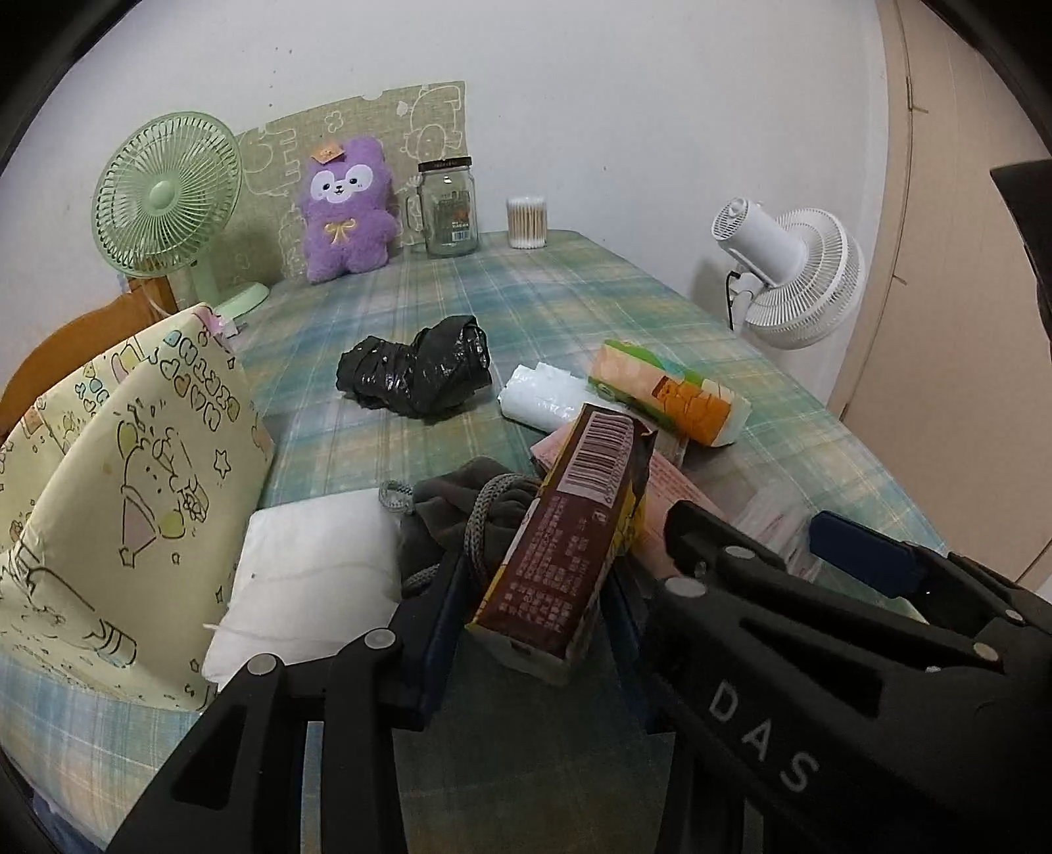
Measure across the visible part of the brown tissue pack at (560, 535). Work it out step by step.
True span ≈ 2.2 cm
Opposite edges: (527, 518), (611, 562)
Span in pixels = √((611 − 527)² + (562 − 518)²) = 95 px
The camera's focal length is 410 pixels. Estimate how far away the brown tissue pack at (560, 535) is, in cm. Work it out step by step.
Depth = focal length × true span ÷ span in pixels = 410 × 2.2 ÷ 95 = 9.5 cm
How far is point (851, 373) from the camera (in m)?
0.899
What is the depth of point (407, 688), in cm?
6.3
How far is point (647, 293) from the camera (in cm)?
36.0
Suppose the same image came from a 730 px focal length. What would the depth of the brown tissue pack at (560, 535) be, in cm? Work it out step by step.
Depth = focal length × true span ÷ span in pixels = 730 × 2.2 ÷ 95 = 16.9 cm
